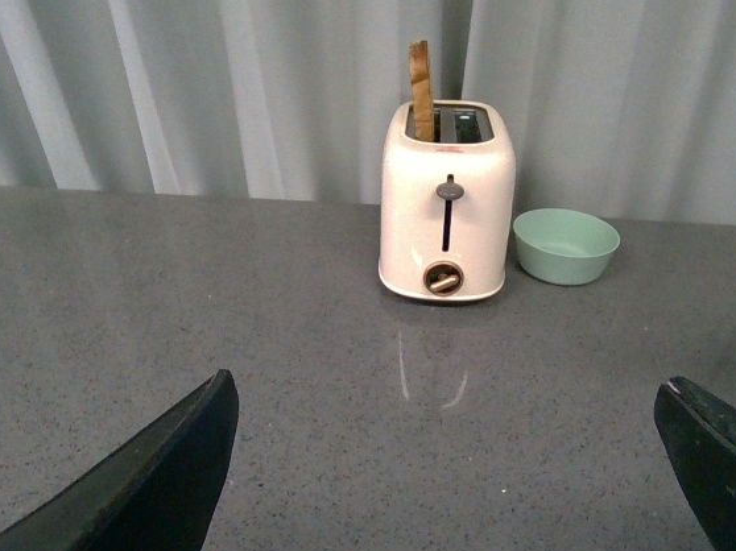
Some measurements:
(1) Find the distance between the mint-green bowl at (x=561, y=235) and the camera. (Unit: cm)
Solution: roughly 66.7cm
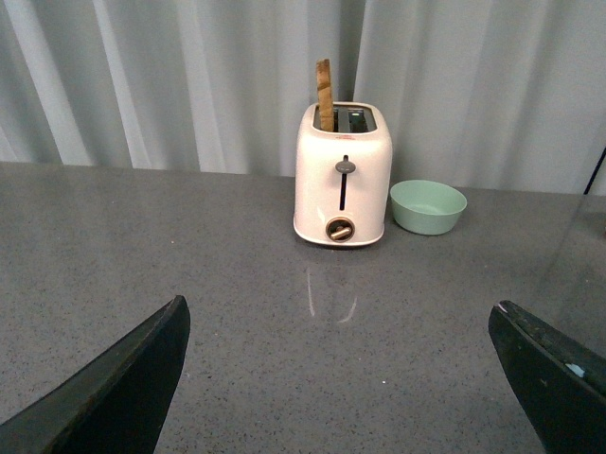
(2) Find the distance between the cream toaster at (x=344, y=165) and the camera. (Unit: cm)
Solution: roughly 46.2cm
